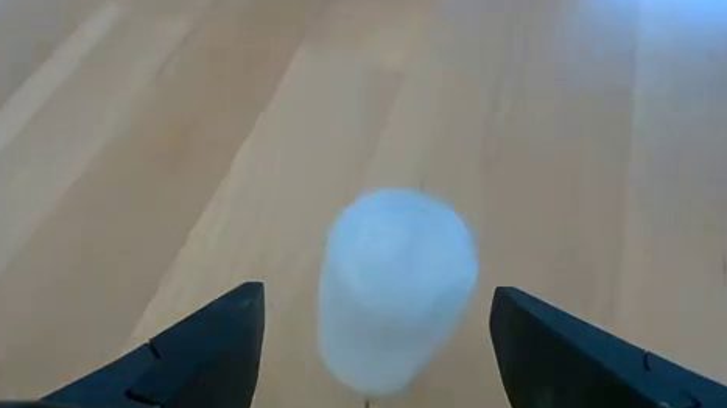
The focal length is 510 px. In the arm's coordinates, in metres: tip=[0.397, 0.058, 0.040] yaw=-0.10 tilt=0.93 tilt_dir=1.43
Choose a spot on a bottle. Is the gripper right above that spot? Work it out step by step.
Bottle: pixel (396, 288)
Spot straight below the gripper: (381, 310)
Error right in the image ≈ 0.003 m
Error up in the image ≈ 0.001 m
Image right, in the arm's axes = (cos(yaw), sin(yaw)) = (cos(-0.10), sin(-0.10)) = (0.995, -0.100)
Image up, in the arm's axes = (-sin(yaw), cos(yaw)) = (0.100, 0.995)
Move = error right × image right + error up × image up = 0.003 × (0.995, -0.100) + 0.001 × (0.100, 0.995) = (0.003, 0.001) m
Goal = tip + move = (0.397, 0.058) + (0.003, 0.001) = (0.400, 0.059) m
Length of the move = √(0.003² + 0.001²) = 0.003 m
Lined up (within 0.02 m)? 0.003 < 0.02, so yes
